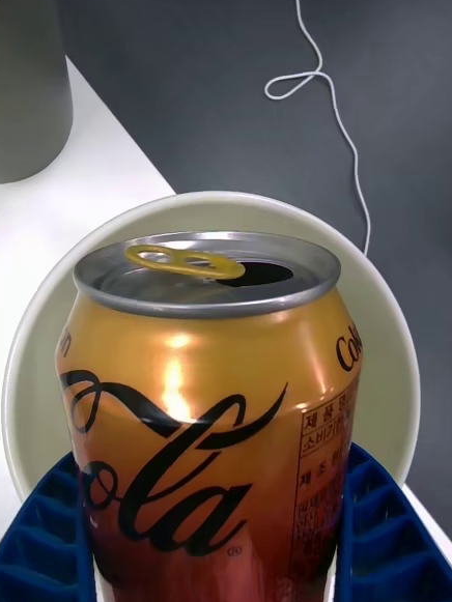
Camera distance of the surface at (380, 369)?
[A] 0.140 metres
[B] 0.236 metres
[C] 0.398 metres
B
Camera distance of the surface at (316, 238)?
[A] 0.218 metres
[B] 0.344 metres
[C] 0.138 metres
A
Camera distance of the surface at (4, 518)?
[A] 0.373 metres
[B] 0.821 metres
A
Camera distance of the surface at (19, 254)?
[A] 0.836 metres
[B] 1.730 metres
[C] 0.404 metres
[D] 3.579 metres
C
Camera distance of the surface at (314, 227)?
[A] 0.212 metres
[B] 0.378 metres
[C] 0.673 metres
A
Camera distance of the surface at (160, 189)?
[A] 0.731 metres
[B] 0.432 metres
B
